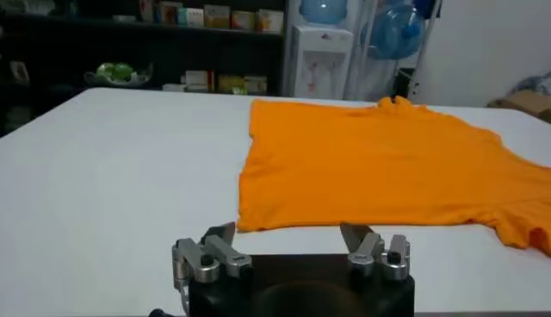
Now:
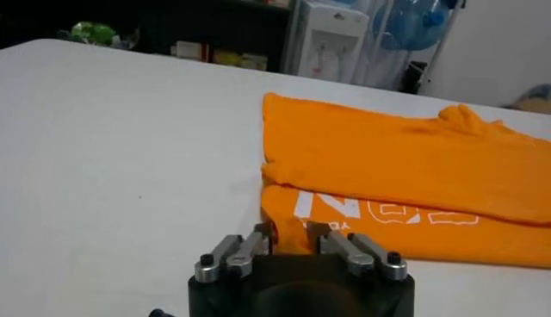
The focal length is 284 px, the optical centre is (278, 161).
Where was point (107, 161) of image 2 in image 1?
[154, 169]
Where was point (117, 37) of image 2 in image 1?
[135, 73]
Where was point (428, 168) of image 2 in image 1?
[374, 158]
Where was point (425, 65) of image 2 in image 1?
[413, 70]
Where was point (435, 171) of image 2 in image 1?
[379, 160]
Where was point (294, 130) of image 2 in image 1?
[277, 140]
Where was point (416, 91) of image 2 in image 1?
[406, 95]
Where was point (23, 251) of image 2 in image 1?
[120, 217]
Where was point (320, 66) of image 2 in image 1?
[314, 82]
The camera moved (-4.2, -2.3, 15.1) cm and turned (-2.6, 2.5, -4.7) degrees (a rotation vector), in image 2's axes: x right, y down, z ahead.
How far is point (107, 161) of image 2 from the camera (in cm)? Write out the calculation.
Same point in image 1: (154, 169)
Lens distortion: small
Corrected for the turn = (154, 169) rotated by (2.6, -2.5, 4.7) degrees = (139, 145)
Parallax in x = 139 - 107 = 32 px
Pixels from centre = 139 - 278 = -139 px
Depth = (focal length * move right - pixels from centre * move ahead) / parallax = (284 * (-4.2) - (-139) * 15.1) / 32 = (-1192.8 - (-2098.9)) / 32 = 906.1 / 32 = 28.3 cm
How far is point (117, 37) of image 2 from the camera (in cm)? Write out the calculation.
Same point in image 1: (135, 73)
Lens distortion: small
Corrected for the turn = (135, 73) rotated by (2.6, -2.5, 4.7) degrees = (125, 44)
Parallax in x = 125 - 117 = 8 px, too small to triangulate
Estimated depth: about 140.4 cm
